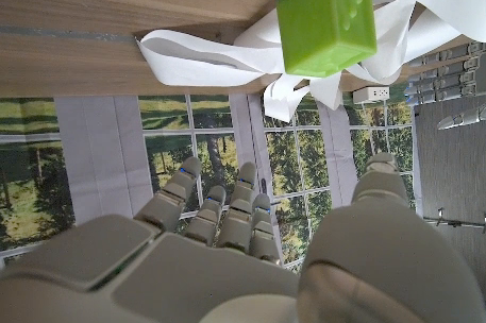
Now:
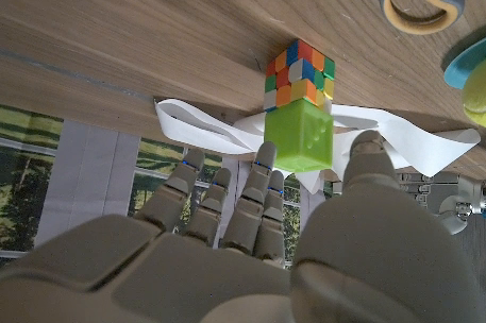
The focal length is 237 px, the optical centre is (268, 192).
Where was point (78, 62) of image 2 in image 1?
[30, 9]
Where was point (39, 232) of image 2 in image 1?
[77, 217]
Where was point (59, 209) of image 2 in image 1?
[86, 192]
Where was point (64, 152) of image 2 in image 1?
[67, 133]
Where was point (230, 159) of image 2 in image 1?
[237, 95]
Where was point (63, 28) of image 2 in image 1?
out of view
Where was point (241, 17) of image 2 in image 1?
out of view
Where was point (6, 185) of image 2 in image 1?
[29, 181]
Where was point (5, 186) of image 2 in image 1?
[28, 182]
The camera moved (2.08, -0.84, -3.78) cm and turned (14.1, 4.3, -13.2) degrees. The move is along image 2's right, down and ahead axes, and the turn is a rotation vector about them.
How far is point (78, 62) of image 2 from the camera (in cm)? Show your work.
In image 1: (30, 9)
Lens distortion: small, but non-square pixels can throw off triangulation
Depth by eye ≈ 30.0 cm
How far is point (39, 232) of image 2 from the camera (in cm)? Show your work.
In image 1: (77, 217)
Lens distortion: small
Corrected for the turn = (77, 217) rotated by (-14.1, -4.3, 13.2) degrees = (30, 229)
Shift in x = 30 - 39 = -9 px, too small to triangulate
Depth by eye ≈ 49.7 cm
